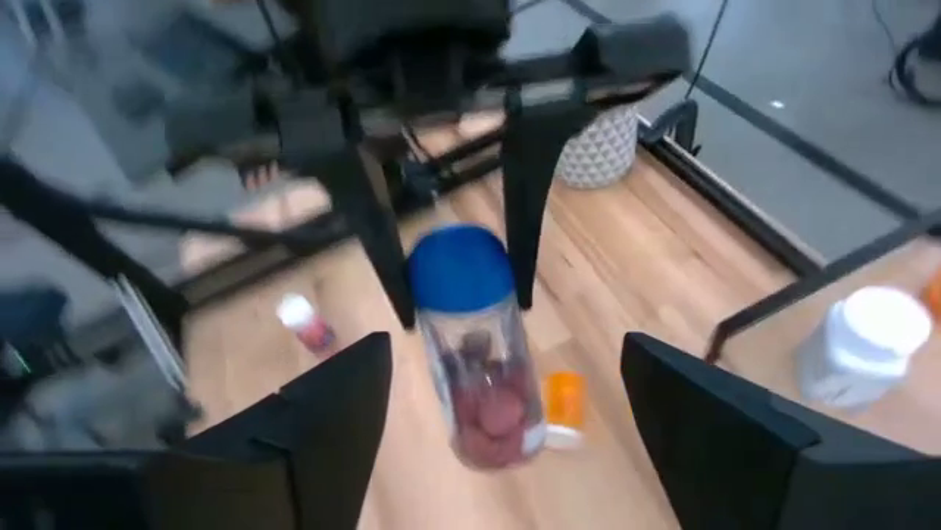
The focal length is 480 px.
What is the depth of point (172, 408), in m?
0.600
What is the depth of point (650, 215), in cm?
63.7
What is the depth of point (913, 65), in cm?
188.0
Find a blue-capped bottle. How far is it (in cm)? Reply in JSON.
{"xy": [468, 346], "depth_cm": 16.9}
